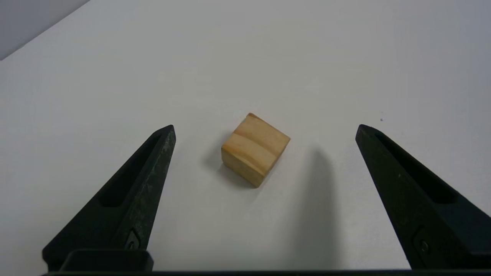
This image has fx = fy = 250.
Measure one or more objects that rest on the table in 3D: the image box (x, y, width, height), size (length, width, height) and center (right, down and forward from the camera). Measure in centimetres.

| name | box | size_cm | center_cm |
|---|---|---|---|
| wooden cube | [221, 113, 69, 74] | [2.7, 2.5, 2.6] | [0.4, 0.9, 13.3] |

